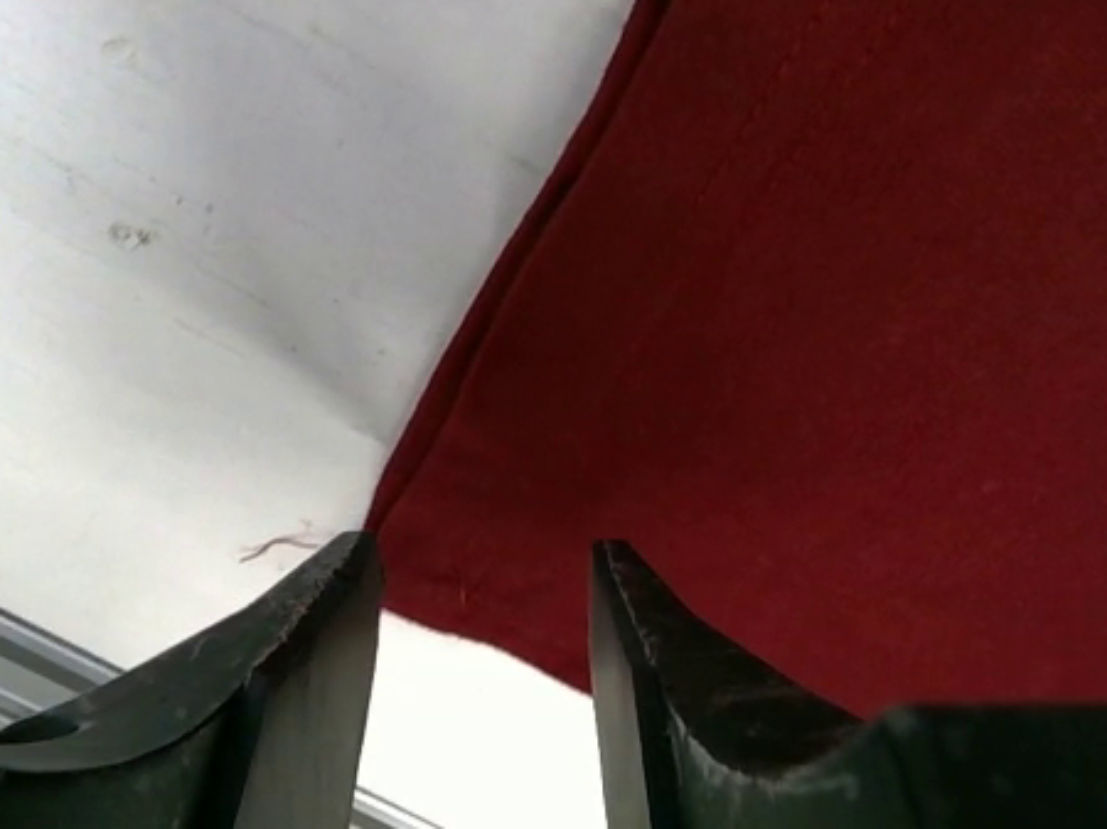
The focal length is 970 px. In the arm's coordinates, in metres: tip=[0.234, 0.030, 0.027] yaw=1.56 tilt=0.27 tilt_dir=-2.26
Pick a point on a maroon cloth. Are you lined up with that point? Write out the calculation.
Maroon cloth: pixel (896, 311)
Where the gripper would land: (504, 488)
Error right in the image ≈ 0.053 m
Error up in the image ≈ 0.044 m
Image right, in the arm's axes = (cos(yaw), sin(yaw)) = (cos(1.56), sin(1.56)) = (0.011, 1.000)
Image up, in the arm's axes = (-sin(yaw), cos(yaw)) = (-1.000, 0.011)
Move = error right × image right + error up × image up = 0.053 × (0.011, 1.000) + 0.044 × (-1.000, 0.011) = (-0.043, 0.053) m
Goal = tip + move = (0.234, 0.030) + (-0.043, 0.053) = (0.191, 0.083) m
Length of the move = √((-0.043)² + 0.053²) = 0.068 m
Lined up (within 0.02 m)? 0.068 ≥ 0.02, so no
